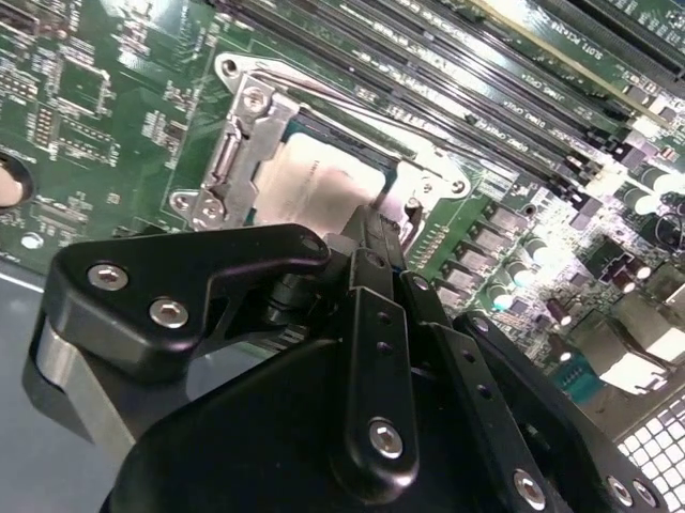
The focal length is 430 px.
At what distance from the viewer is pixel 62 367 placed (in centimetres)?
7.3

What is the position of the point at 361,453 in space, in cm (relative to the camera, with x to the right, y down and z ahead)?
(0.3, 2.9, 6.1)

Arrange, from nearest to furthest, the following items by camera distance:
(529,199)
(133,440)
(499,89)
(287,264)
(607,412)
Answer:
(133,440) < (287,264) < (499,89) < (529,199) < (607,412)

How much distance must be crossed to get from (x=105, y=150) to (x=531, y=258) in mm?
176

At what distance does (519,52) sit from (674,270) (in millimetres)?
116

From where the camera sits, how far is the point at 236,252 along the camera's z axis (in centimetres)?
9.6

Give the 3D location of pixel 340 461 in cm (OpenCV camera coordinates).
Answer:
(0.0, 3.1, 6.2)

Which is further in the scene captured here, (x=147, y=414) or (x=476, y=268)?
(x=476, y=268)

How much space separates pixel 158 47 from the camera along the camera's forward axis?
5.68 inches

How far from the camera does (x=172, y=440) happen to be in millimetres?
57

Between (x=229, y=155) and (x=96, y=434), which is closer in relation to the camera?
(x=96, y=434)

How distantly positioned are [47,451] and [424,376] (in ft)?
0.84

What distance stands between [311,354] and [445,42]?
0.11 metres

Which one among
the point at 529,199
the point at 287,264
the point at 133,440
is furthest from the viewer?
the point at 529,199

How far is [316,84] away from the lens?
14.8cm

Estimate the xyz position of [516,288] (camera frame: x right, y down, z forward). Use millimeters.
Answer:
(80, 16, 193)

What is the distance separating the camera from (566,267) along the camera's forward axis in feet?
0.61

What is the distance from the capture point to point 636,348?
0.18 m

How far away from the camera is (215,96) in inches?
6.00

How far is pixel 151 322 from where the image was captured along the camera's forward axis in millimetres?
69

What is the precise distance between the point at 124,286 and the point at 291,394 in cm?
3.4

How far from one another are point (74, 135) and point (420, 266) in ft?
0.48

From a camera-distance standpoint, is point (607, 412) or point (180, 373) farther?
point (607, 412)
